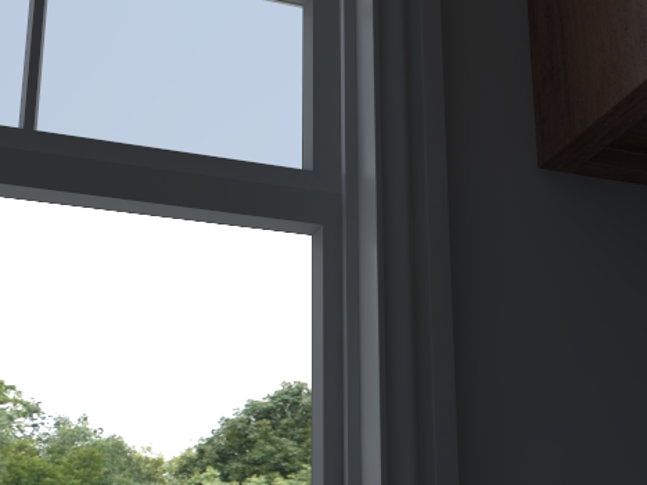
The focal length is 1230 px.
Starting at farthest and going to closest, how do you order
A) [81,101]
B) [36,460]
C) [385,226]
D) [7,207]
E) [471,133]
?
[7,207] → [36,460] → [81,101] → [471,133] → [385,226]

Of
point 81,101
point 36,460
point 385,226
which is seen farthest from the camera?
point 36,460

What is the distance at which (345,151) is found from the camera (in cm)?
118

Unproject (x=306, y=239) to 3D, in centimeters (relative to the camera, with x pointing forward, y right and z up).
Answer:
(1496, -19, 4)

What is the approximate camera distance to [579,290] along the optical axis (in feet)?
3.88

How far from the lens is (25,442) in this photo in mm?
13478

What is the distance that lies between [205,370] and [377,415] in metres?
13.3

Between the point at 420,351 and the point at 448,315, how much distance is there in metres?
0.04

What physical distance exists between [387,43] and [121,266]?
13.6 m

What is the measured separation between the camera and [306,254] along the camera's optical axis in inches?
586

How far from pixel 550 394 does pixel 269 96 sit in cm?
203

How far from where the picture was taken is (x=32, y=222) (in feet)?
47.8

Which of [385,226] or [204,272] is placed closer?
[385,226]

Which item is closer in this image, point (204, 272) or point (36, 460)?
point (36, 460)

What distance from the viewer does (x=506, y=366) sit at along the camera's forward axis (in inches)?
44.4

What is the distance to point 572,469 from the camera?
1113 mm

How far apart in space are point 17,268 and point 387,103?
535 inches

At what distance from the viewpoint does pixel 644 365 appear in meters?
1.18

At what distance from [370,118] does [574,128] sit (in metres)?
0.19

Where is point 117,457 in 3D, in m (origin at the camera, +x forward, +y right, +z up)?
(13.58, -2.22, -2.34)

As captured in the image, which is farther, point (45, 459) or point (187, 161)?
point (45, 459)

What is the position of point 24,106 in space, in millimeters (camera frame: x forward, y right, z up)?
(1143, -267, 122)

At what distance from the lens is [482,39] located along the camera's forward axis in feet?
4.09
